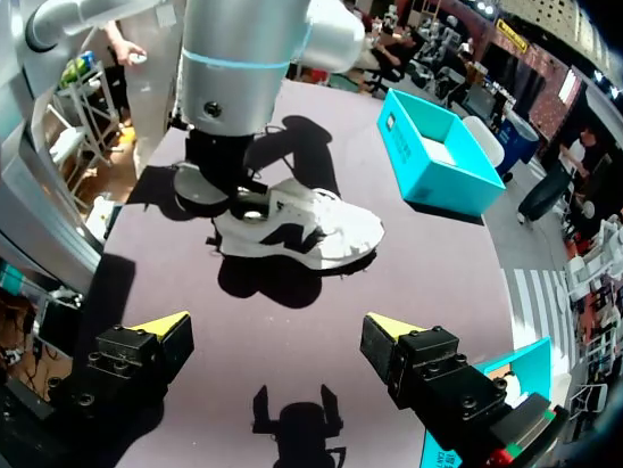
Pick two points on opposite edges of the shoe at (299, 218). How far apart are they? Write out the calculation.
True size ≈ 11.1 cm
Opposite edges: (293, 257), (305, 187)
Apparent size = √((305 - 293)² + (257 - 187)²) = 71 px
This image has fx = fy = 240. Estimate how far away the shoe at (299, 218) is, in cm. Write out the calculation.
Depth = focal length × true size / apparent size = 240 × 11.1 / 71 = 37.5 cm
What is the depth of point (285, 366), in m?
0.32
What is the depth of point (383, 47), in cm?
208.0
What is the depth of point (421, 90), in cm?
312.7
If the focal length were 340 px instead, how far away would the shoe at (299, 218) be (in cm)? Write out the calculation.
Depth = focal length × true size / apparent size = 340 × 11.1 / 71 = 53.2 cm
